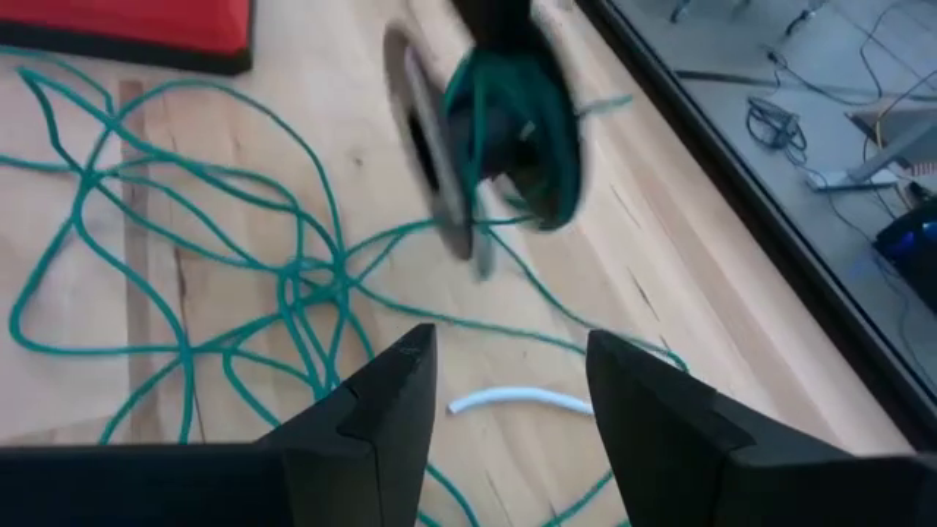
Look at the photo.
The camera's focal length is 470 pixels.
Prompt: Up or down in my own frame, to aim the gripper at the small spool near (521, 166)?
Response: Up.

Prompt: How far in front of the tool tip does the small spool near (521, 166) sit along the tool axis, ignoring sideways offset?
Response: ~1.6 inches.

